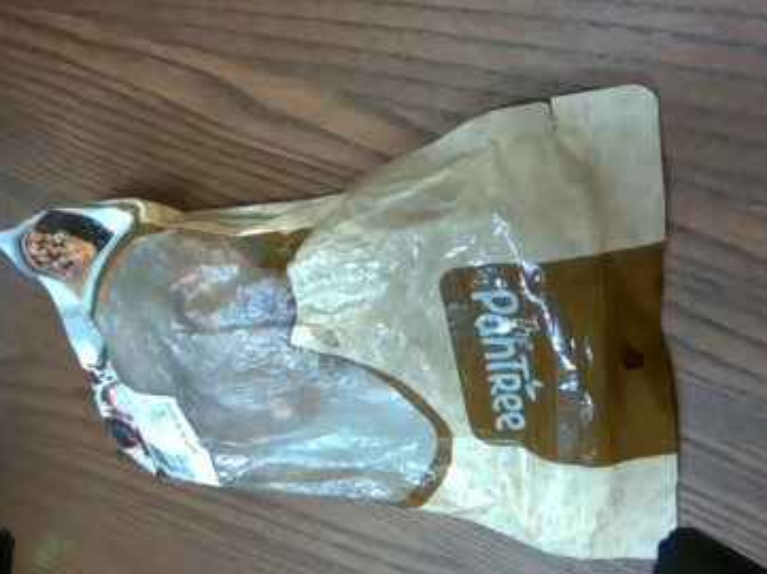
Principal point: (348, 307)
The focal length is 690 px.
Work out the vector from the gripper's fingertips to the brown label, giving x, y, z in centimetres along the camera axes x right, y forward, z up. [6.0, 10.4, 3.0]
